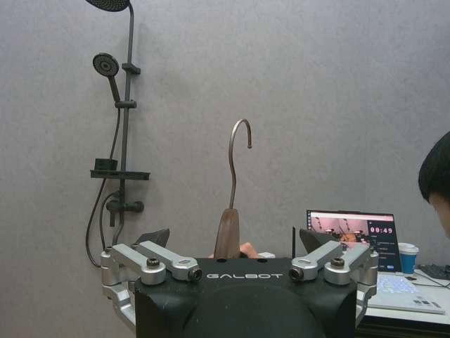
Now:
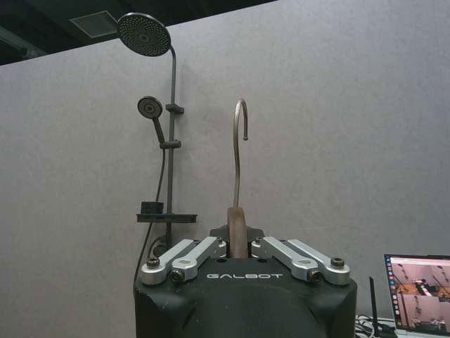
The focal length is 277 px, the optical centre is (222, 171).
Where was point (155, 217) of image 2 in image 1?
[108, 174]
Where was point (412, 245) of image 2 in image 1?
[329, 204]
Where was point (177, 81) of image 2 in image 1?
[134, 40]
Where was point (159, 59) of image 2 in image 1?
[115, 14]
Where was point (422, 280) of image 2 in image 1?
[332, 229]
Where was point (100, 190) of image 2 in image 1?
[50, 145]
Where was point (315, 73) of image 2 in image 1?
[266, 49]
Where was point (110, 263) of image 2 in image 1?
[61, 216]
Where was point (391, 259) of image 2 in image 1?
[311, 213]
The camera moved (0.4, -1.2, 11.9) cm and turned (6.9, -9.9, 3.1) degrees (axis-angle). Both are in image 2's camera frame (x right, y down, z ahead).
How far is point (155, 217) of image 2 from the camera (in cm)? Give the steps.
Match in image 1: (108, 174)
Lens distortion: small
With the camera's turn undone = (108, 174) rotated by (-6.9, 9.9, -3.1) degrees = (161, 211)
Parallax in x = 161 − 155 = 6 px, too small to triangulate
Depth by eye ≈ 128.2 cm
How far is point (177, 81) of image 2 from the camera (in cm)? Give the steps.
Match in image 1: (134, 40)
Lens distortion: small
With the camera's turn undone = (134, 40) rotated by (-6.9, 9.9, -3.1) degrees = (182, 86)
Parallax in x = 182 − 177 = 5 px, too small to triangulate
Depth by eye ≈ 149.6 cm
